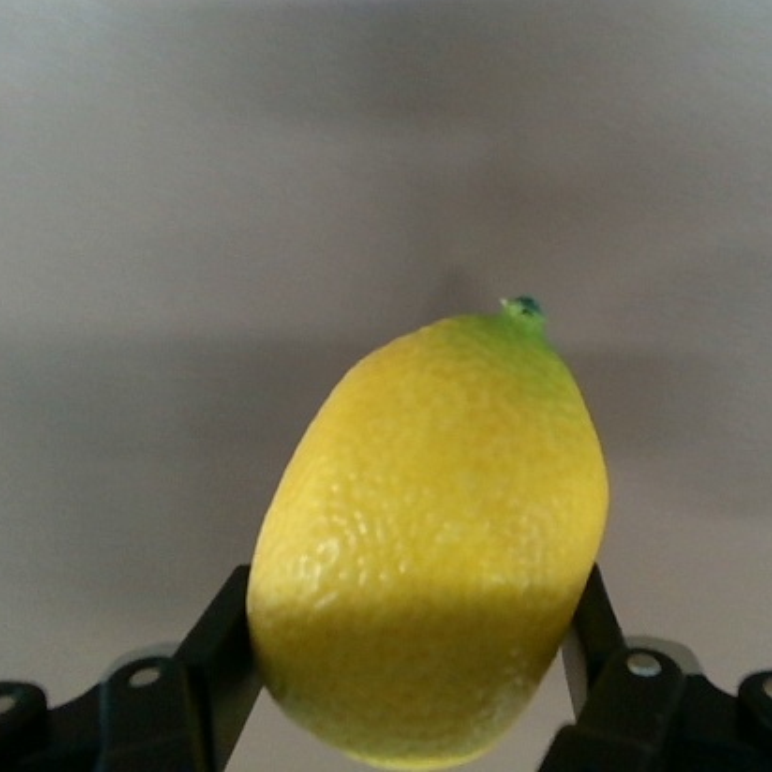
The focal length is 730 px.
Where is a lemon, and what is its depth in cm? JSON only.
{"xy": [428, 546], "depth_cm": 11.6}
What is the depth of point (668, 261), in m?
0.205
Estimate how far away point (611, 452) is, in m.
0.233
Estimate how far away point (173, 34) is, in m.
0.210
